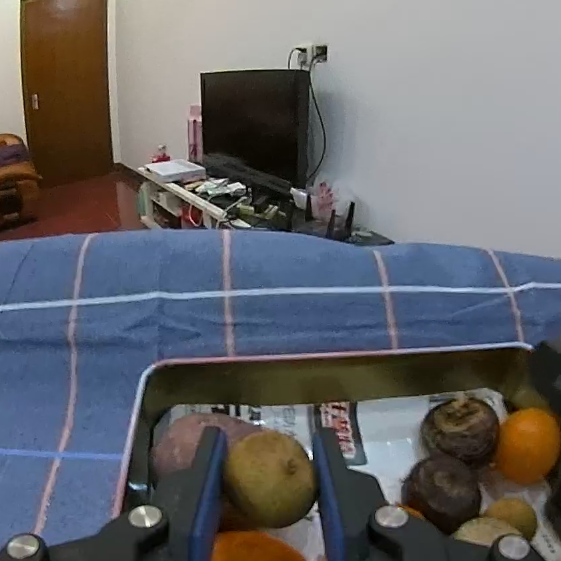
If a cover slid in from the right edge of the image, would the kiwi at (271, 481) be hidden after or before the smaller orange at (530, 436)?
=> after
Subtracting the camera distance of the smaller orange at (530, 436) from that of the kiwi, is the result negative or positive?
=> negative
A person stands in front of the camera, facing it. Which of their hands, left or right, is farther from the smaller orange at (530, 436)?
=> right
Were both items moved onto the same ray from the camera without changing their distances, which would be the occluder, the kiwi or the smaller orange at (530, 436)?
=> the kiwi
